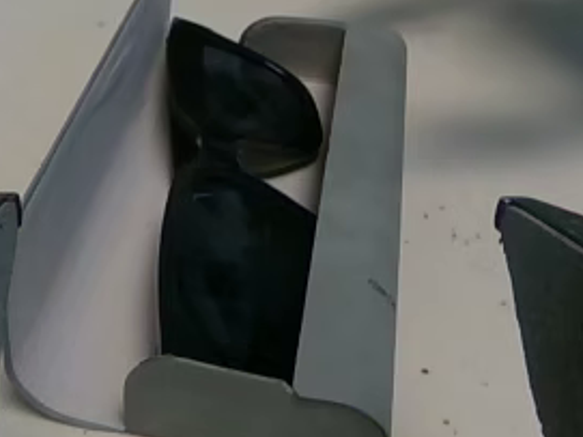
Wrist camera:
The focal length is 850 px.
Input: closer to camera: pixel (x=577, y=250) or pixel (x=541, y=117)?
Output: Pixel (x=577, y=250)
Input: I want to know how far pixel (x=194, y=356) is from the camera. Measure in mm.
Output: 182 mm
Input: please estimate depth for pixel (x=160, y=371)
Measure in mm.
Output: 180 mm
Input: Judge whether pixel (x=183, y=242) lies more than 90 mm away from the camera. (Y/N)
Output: Y
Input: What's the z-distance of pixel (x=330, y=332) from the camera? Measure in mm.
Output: 184 mm
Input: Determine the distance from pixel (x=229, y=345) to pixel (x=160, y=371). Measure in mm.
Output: 16 mm
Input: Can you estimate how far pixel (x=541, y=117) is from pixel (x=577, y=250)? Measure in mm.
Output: 194 mm
